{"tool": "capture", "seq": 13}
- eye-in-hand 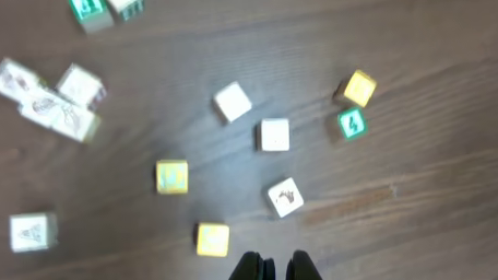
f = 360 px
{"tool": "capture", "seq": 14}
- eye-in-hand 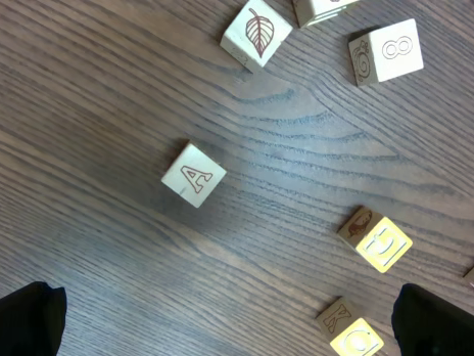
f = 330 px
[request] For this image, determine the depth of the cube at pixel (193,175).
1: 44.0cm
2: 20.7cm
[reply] 2: 20.7cm
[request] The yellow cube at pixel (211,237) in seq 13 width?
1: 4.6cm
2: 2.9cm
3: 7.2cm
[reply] 2: 2.9cm
